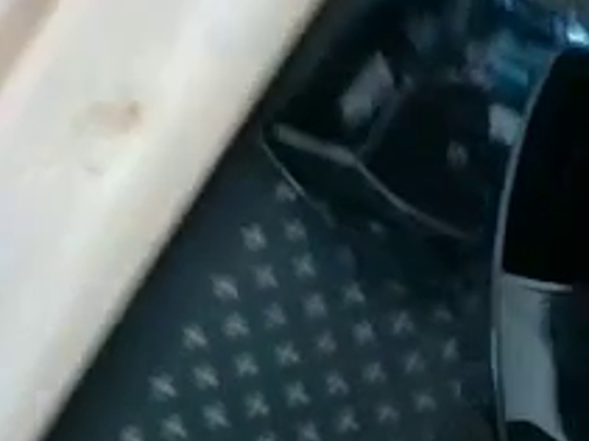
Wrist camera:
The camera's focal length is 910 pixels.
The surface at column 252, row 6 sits 27.9 cm from the camera.
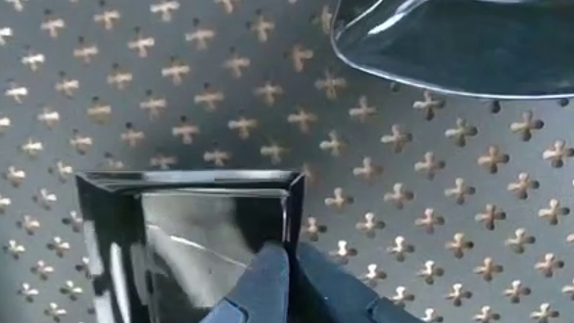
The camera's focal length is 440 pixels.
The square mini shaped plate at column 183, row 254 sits 12.7 cm from the camera.
